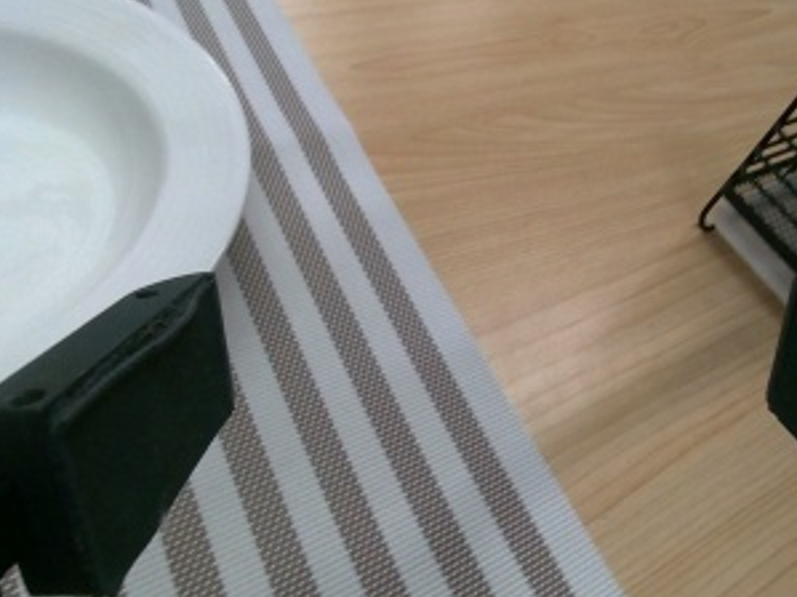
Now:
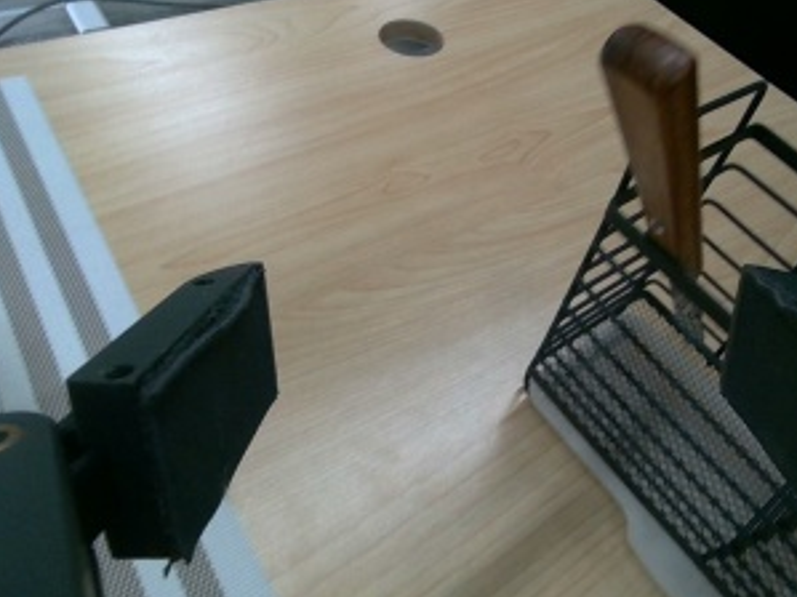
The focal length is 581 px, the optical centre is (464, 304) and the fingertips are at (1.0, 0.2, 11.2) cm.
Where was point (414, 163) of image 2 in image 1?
[579, 24]
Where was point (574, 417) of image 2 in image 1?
[772, 240]
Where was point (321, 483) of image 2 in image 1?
[517, 266]
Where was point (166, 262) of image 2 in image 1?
[355, 63]
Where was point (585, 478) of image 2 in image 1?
[762, 307]
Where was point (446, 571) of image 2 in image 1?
[637, 360]
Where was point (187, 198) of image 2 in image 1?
[373, 14]
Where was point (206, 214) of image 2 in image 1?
[390, 30]
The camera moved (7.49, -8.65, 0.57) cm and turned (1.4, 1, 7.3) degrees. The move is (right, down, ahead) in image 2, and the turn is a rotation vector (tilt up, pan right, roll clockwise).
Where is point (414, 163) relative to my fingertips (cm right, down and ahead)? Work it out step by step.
Match in image 1: (579, 24)
Lens distortion: small
Corrected for the turn = (579, 24) rotated by (-1.4, -1, -7.3) degrees = (532, 31)
Shift in y = 31 − 163 = -132 px
Pixels from centre = 31 − 304 = -273 px
Depth = (focal length × move down − pixels from centre × move ahead) / shift = (581 × (-8.65) − (-273) × 0.57) / (-132) = (-5025.65 − (-155.61)) / (-132) = -4870.04 / (-132) = 36.9 cm
Right of the camera = (x − centre x) × depth / focal length = (414 − 464) × 36.9 / 581 = -3.2 cm
Down from the camera = (y − centre y) × depth / focal length = (163 − 304) × 36.9 / 581 = -9.0 cm
Offset = (right, down, depth) − fingertips = (-3.2, -9.0, 36.9) − (1.0, 0.2, 11.2) = (-4.2, -9.2, 25.7) cm
Between the fingers? no
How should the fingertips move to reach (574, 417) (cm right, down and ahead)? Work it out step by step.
Match in image 1: (772, 240)
Lens distortion: small
Corrected for the turn = (772, 240) rotated by (-1.4, -1, -7.3) degrees = (749, 217)
Shift in y = 217 − 417 = -200 px
Pixels from centre = 217 − 304 = -87 px
Depth = (focal length × move down − pixels from centre × move ahead) / shift = (581 × (-8.65) − (-87) × 0.57) / (-200) = (-5025.65 − (-49.59)) / (-200) = -4976.06 / (-200) = 24.9 cm
Right of the camera = (x − centre x) × depth / focal length = (574 − 464) × 24.9 / 581 = 4.7 cm
Down from the camera = (y − centre y) × depth / focal length = (417 − 304) × 24.9 / 581 = 4.8 cm
Offset = (right, down, depth) − fingertips = (4.7, 4.8, 24.9) − (1.0, 0.2, 11.2) = (3.7, 4.6, 13.7) cm
Between the fingers? no
